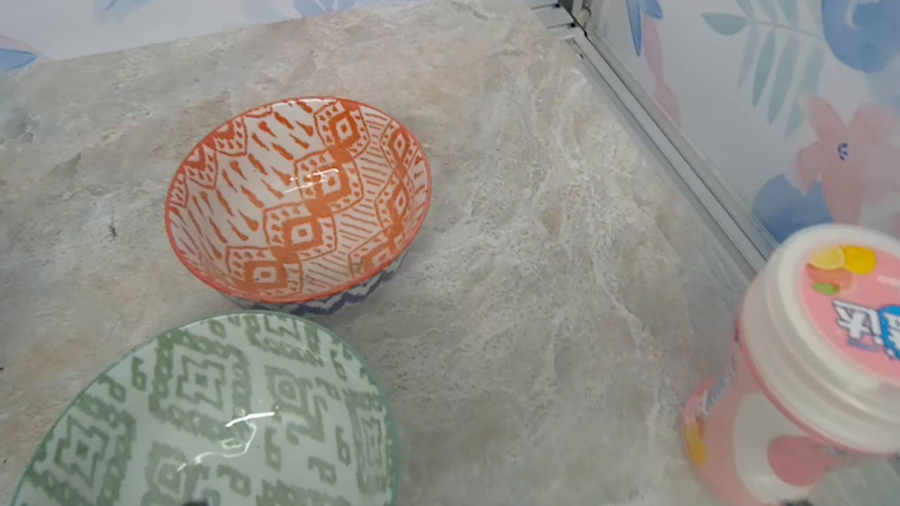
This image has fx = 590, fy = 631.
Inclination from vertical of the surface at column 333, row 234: 82 degrees
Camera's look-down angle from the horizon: 54 degrees
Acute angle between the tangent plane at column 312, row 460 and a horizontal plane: 26 degrees
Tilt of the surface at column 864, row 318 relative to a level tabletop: 2 degrees
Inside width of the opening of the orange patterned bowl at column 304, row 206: 0.108 meters
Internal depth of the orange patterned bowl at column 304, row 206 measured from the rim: 0.045 meters
